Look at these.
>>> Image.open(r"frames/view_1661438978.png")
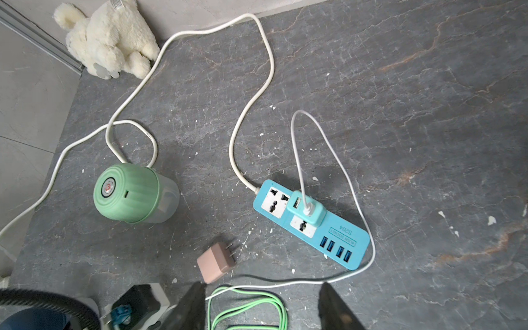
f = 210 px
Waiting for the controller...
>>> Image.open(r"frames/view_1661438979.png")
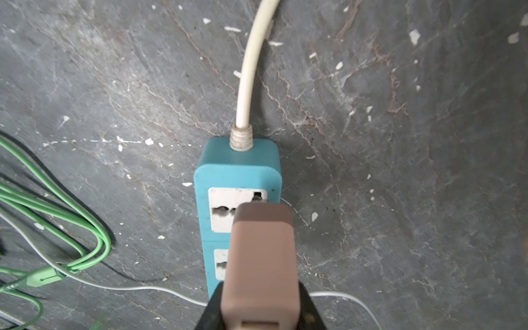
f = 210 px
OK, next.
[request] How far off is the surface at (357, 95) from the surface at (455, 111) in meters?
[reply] 0.063 m
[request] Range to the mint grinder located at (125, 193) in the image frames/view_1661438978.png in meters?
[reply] 0.301 m
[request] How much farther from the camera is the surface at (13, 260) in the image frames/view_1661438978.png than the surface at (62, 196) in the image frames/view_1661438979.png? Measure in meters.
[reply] 0.382 m
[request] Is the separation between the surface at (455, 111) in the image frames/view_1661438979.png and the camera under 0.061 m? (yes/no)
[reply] No
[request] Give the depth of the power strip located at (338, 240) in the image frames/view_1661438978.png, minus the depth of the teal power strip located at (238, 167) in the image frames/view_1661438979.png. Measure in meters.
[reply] 0.155 m
